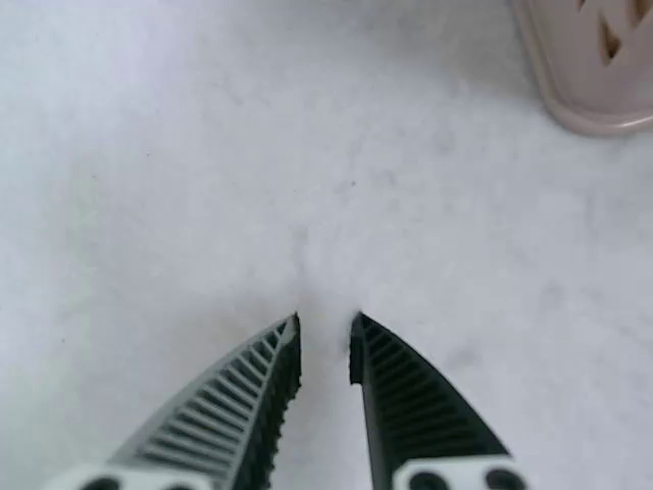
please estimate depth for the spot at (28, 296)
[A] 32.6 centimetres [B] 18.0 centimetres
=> [B]
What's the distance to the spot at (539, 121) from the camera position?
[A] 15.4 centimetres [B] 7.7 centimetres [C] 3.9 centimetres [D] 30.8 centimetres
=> [A]
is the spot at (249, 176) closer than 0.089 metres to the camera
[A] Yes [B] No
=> [B]
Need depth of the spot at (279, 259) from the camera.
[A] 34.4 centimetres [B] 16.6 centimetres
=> [B]
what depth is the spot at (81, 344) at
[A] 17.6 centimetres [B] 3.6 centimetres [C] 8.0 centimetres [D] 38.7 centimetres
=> [A]
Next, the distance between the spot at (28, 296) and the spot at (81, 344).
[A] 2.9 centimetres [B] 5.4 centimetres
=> [A]
